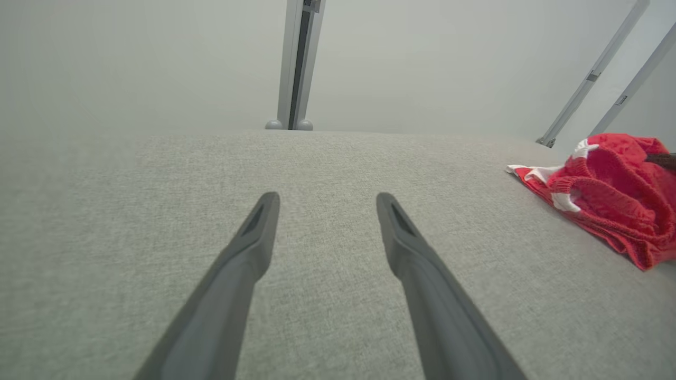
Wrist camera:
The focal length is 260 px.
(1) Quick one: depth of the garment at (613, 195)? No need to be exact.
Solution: 9 in.
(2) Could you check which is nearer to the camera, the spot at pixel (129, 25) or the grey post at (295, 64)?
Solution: The spot at pixel (129, 25).
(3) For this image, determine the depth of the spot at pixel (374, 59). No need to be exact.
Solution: 23 in.
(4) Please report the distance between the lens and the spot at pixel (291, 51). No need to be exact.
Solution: 21 in.
